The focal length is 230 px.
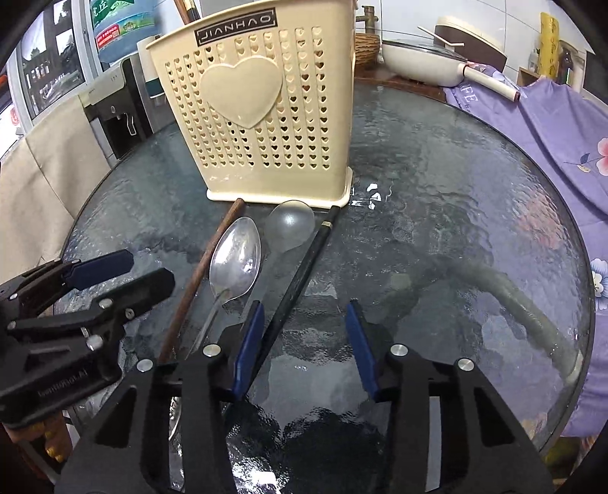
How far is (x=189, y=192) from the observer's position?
8.89 inches

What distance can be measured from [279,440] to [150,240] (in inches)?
7.70

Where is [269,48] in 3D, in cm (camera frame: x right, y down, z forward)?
(-1.9, -11.0, 9.5)

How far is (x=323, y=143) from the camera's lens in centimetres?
14.4

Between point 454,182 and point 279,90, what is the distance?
0.20 m

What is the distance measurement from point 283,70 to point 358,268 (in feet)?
0.43

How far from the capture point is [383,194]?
0.640 ft

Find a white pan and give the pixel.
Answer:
[425,57]

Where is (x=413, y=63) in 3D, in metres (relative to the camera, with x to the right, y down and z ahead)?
(0.310, -0.514, 0.456)

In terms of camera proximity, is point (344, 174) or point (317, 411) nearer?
point (317, 411)

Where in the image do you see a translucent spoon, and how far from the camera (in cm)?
(290,224), 16.3 cm

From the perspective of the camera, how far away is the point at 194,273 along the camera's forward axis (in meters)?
0.15

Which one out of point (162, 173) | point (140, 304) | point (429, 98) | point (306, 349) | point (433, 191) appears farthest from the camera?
point (429, 98)

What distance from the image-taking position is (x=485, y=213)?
0.566 ft

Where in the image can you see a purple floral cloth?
[551, 125]

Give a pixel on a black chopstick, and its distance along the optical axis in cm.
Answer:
(300,281), 14.5 cm

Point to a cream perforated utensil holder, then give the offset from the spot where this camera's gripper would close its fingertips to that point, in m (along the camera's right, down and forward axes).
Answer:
(261, 110), offset (-0.028, -0.122, 0.001)

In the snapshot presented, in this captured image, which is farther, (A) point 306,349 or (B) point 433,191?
(B) point 433,191

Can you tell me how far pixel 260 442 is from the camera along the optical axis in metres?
0.09

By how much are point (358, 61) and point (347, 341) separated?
2.614ft

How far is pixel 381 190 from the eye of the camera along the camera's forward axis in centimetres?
19.8

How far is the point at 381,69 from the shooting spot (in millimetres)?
621

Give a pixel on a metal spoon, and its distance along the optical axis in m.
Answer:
[235,261], 0.141 m
